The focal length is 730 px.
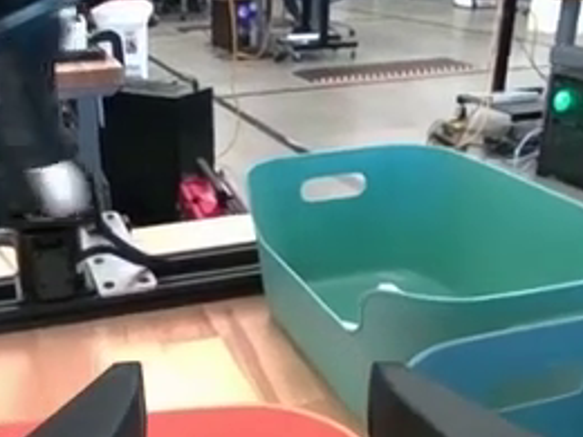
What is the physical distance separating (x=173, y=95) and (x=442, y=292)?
1941mm

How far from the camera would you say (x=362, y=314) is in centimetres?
41.5

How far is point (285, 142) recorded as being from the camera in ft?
11.960

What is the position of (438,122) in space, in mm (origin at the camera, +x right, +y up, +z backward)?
(740, 492, -4002)

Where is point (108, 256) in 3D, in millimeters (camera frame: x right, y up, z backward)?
(-162, -33, -629)

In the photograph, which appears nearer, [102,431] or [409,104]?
[102,431]

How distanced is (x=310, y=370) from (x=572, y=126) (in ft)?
10.472

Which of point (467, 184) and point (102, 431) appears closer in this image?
point (102, 431)

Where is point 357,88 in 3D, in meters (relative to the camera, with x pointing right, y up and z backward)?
(0.391, 0.809, -4.785)

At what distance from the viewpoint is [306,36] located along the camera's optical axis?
18.214 feet

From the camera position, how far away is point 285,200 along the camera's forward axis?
0.611m

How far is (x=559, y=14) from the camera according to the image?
3830mm

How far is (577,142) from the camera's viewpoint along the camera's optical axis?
3433mm

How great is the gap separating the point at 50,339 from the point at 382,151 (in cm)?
31.7

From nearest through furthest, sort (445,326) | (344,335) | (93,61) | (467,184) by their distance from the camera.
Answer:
(445,326) < (344,335) < (467,184) < (93,61)

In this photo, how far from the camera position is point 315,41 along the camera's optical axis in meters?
5.483

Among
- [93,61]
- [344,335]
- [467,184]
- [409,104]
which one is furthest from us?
[409,104]

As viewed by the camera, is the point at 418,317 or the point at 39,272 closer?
the point at 418,317

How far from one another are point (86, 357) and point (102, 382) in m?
0.464

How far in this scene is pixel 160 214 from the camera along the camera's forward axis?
8.071ft

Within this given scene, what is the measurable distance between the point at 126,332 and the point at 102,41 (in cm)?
145.7

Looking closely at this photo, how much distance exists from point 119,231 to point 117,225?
1.6 centimetres

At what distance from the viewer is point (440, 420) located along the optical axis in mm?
85
